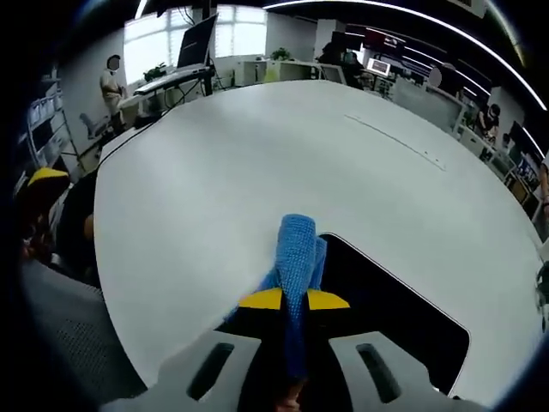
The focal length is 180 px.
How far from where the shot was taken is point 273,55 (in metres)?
3.071

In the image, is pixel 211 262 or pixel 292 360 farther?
pixel 211 262

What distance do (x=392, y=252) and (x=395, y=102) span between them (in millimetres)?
1046

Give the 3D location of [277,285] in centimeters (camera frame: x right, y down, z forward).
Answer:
(-0.5, 4.9, 10.7)

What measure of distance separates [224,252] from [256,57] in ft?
16.884

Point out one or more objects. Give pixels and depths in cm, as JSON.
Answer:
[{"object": "blue cloth", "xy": [298, 253], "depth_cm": 11.1}]

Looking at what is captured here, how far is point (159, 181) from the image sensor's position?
210 millimetres

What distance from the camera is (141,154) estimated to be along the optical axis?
0.856ft

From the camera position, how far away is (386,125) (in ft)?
1.376

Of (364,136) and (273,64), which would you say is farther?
(273,64)

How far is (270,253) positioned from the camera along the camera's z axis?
0.507 ft

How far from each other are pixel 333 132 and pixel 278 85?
535mm

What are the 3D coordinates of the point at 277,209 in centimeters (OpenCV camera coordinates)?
(-0.8, 0.1, 18.8)

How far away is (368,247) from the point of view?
162 millimetres

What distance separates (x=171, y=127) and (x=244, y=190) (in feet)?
1.025

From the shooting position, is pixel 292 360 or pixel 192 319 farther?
pixel 192 319

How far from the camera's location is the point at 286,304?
0.304 feet

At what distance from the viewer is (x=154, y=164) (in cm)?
23.8
